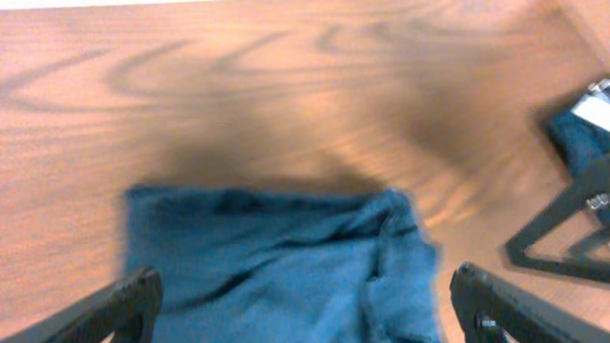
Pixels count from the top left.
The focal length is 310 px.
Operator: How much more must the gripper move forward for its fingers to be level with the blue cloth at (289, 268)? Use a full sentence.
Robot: Looking down the gripper's axis, the fingertips are behind the blue cloth at (289, 268) by 124mm.
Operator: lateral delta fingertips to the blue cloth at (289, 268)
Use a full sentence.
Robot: Compared with the fingertips, the blue cloth at (289, 268) sits off to the side by 15mm left.
